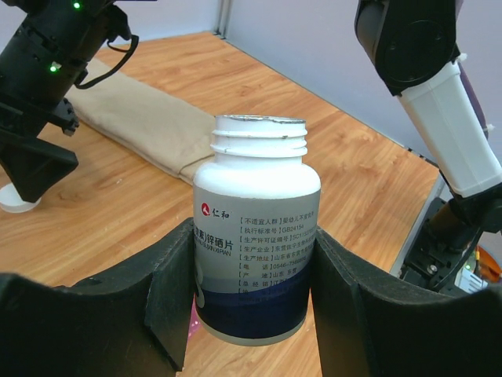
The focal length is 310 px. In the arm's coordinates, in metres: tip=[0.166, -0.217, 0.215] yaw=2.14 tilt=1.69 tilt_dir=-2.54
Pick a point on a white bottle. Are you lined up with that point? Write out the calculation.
White bottle: pixel (256, 197)
Going straight down, the gripper lands at: (254, 229)
Gap right in the picture: about -0.009 m
Gap up in the picture: about -0.025 m, after correcting for the viewing angle (in raw pixels, the point is above the landing spot)
Picture right, in the arm's axes = (cos(yaw), sin(yaw)) = (cos(2.14), sin(2.14)) = (-0.539, 0.842)
Picture up, in the arm's axes = (-sin(yaw), cos(yaw)) = (-0.842, -0.539)
Move = gap right * picture right + gap up * picture up = -0.009 * (-0.539, 0.842) + (-0.025) * (-0.842, -0.539) = (0.026, 0.006) m
New position = tip + move = (0.166, -0.217) + (0.026, 0.006) = (0.192, -0.211) m
Distance to move = sqrt(0.026^2 + 0.006^2) = 0.027 m
Lined up (within 0.02 m)? 0.027 >= 0.02, so no
